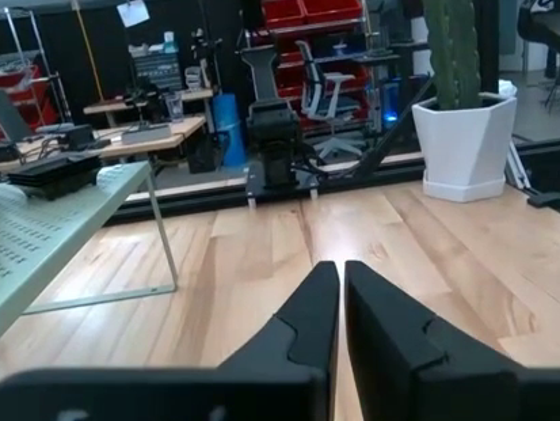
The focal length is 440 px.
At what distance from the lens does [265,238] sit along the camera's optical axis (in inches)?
24.47

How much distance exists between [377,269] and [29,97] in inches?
168.91

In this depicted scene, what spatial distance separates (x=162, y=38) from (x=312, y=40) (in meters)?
1.45

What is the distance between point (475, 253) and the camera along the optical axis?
491 millimetres

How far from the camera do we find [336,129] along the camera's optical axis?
4081 millimetres

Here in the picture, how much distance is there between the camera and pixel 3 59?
3.92m

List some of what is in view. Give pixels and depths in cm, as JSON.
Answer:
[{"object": "cactus", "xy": [453, 41], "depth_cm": 58.6}]

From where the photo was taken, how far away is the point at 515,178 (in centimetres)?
65.4

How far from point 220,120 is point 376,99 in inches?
57.45

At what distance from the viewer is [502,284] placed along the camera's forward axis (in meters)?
0.42

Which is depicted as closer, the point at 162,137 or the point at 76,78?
the point at 162,137

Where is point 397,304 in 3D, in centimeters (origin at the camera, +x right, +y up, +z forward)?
(2.1, -1.7, 7.8)

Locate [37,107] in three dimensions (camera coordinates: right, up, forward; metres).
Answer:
(-2.151, 0.910, 3.990)

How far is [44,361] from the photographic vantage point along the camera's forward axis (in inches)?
16.93

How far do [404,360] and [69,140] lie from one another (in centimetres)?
219.8

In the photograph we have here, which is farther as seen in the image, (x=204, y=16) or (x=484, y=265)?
(x=204, y=16)

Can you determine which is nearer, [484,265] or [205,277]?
[484,265]

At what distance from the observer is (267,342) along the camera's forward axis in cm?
6.5
